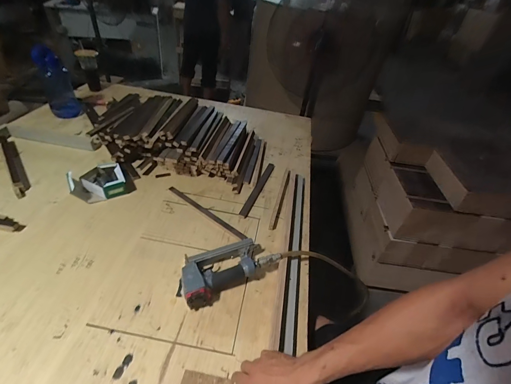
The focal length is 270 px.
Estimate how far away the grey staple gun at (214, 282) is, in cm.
67.4
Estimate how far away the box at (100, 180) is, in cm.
85.5
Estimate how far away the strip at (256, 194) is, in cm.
97.6
